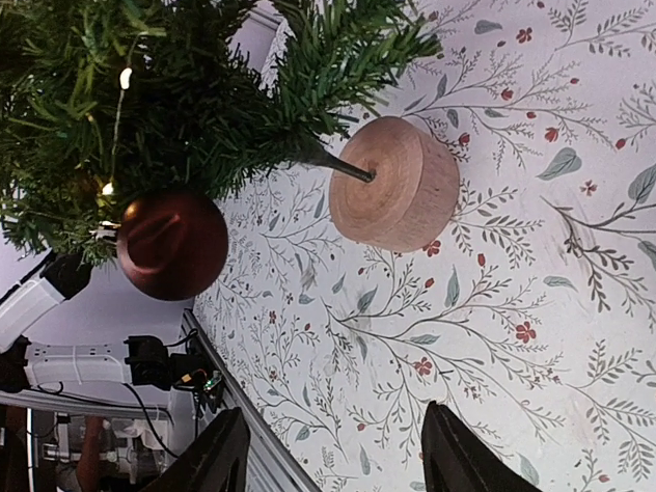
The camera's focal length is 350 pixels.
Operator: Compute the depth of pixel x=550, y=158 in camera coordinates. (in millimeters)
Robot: 206 mm
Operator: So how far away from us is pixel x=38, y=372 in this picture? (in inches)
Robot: 16.9 in
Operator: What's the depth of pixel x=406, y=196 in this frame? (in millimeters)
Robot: 245 mm
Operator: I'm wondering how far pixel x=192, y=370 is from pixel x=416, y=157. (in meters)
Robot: 0.531 m
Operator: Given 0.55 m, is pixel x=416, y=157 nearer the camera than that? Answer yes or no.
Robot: Yes
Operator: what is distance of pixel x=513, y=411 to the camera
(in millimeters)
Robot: 193 mm
